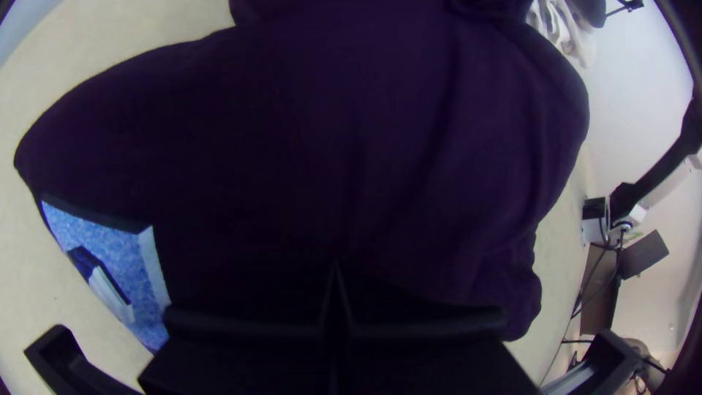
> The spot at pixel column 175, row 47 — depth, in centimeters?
9.9 cm
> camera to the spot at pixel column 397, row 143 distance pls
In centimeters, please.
12.4 cm
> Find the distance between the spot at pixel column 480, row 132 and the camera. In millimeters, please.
128 mm
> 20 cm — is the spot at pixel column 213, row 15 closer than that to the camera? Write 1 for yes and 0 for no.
1
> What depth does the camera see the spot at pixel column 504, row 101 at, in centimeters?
13.0 cm
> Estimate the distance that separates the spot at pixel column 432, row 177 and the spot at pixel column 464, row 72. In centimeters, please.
7.2 cm
